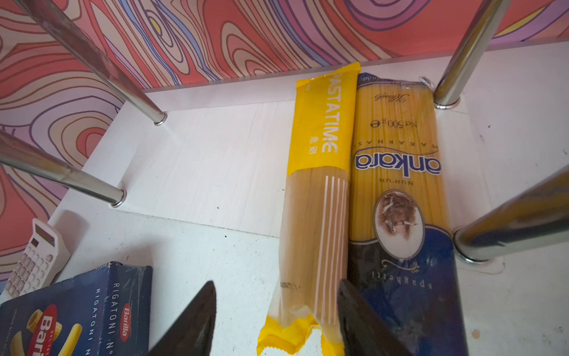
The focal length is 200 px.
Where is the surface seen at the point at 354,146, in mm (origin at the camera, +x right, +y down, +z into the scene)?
(89, -31, 219)

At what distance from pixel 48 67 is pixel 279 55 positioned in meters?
0.587

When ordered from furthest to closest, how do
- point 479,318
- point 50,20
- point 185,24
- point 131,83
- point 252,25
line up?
1. point 185,24
2. point 252,25
3. point 131,83
4. point 50,20
5. point 479,318

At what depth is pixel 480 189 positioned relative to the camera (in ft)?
0.605

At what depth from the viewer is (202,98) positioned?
1.671 feet

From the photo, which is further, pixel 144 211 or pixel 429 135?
pixel 144 211

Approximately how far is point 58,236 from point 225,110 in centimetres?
38.8

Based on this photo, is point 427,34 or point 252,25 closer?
point 427,34

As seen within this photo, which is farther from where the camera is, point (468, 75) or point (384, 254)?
point (468, 75)

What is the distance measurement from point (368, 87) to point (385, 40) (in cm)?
21.9

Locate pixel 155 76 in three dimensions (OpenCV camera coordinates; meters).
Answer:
(-0.355, -0.283, 0.600)

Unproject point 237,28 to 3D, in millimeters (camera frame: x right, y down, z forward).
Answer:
(-76, -297, 427)

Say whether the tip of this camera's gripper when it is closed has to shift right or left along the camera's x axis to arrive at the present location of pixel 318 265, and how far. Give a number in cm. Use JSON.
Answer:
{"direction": "right", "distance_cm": 3.7}

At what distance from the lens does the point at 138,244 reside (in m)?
0.362

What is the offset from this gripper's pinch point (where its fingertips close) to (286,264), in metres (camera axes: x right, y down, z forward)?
(0.012, 0.022, 0.081)

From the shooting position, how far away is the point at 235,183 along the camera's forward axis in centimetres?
27.4

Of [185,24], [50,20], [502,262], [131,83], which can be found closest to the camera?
[502,262]

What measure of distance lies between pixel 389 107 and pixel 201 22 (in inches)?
16.97

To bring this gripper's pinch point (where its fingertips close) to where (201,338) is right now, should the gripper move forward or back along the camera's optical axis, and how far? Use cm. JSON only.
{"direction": "back", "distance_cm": 1.8}

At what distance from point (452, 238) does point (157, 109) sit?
466mm

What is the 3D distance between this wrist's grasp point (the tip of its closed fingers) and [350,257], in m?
0.109

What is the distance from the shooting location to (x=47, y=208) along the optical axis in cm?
52.1

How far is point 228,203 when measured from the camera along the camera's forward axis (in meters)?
0.264

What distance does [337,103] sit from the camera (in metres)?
0.231

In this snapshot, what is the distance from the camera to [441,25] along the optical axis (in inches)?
13.31

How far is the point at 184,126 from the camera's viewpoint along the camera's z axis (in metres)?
0.366

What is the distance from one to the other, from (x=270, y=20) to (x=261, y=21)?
20mm
